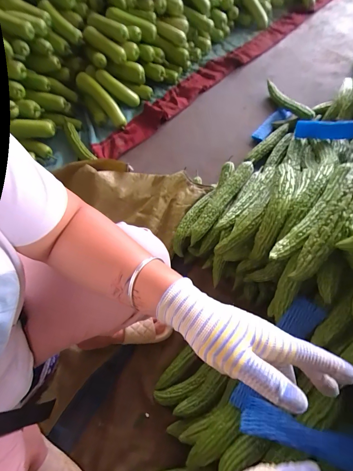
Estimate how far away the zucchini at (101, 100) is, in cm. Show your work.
Edges: (77, 74), (126, 124)
True size ≈ 29.1 cm
Apparent size = √((126 − 77)² + (124 − 74)²) = 70 px
Focal length ≈ 270 px
Distance = focal length × true size / apparent size = 270 × 29.1 / 70 = 112.2 cm
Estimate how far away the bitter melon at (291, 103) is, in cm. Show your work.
Edges: (266, 83), (315, 116)
True size ≈ 24.4 cm
Apparent size = √((315 − 266)² + (116 − 83)²) = 59 px
Distance = focal length × true size / apparent size = 270 × 24.4 / 59 = 111.7 cm
